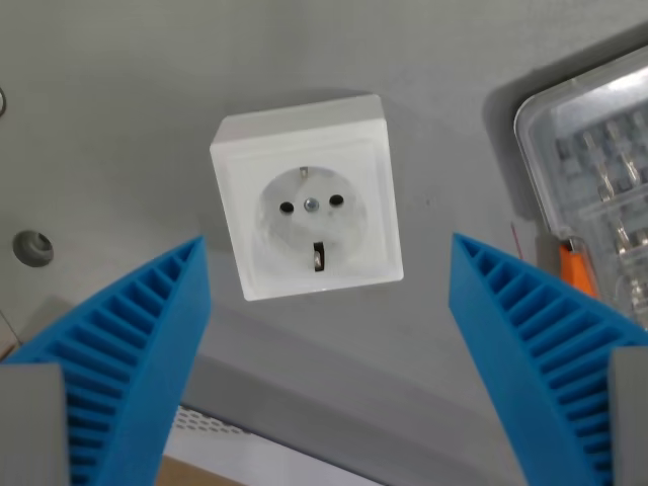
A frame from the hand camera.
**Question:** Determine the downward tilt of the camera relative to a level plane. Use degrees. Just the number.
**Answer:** 67

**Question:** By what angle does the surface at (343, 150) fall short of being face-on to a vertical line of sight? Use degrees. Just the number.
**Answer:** 13

